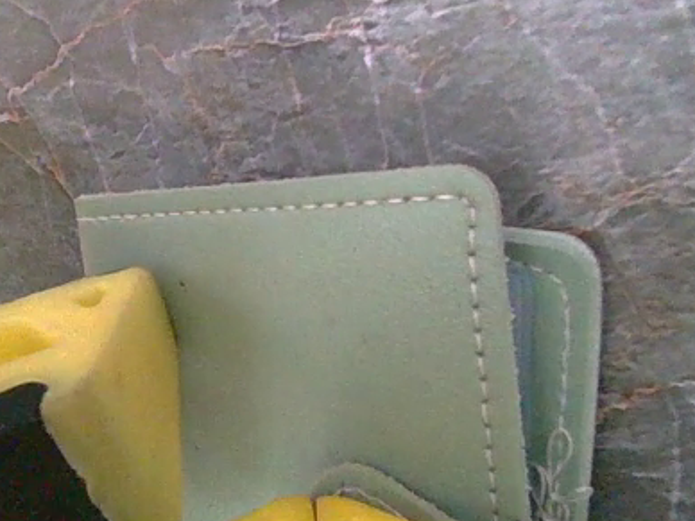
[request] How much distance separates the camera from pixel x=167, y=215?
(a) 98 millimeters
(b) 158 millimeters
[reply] a
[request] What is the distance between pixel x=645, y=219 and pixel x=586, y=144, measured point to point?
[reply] 11 millimeters.
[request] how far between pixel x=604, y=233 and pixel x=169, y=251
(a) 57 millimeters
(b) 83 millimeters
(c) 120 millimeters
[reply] a
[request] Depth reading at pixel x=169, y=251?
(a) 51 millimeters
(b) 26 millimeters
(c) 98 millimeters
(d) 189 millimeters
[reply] c
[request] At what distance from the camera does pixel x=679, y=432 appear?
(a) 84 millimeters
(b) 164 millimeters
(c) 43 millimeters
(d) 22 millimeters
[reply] a
